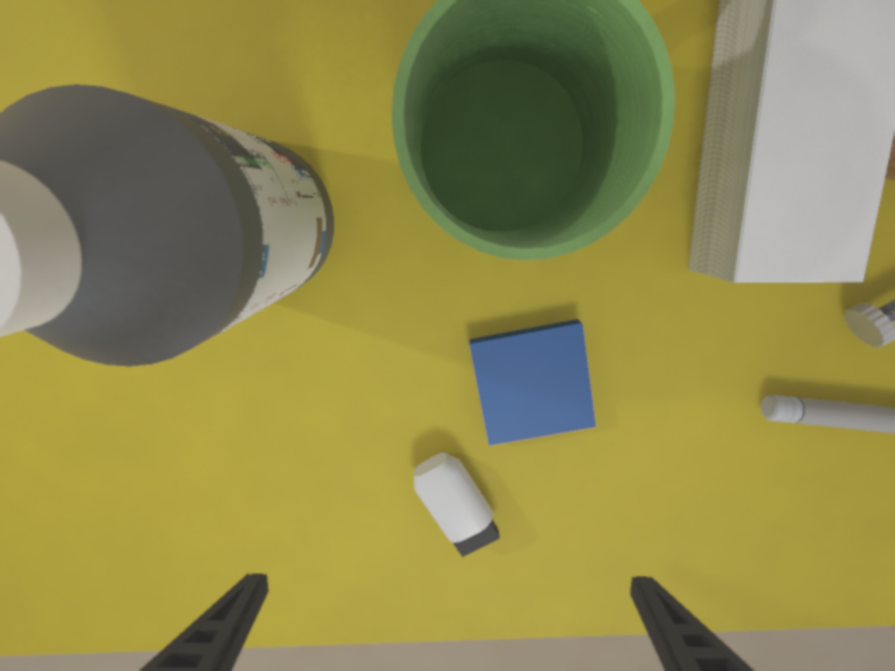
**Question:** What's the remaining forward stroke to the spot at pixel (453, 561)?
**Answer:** 3.8 inches.

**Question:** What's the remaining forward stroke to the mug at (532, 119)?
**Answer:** 3.7 inches.

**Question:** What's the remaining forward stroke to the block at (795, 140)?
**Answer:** 2.4 inches.

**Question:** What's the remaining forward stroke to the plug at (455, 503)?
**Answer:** 3.2 inches.

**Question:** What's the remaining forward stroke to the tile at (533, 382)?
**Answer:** 3.5 inches.

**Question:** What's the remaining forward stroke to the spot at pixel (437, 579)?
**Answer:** 3.8 inches.

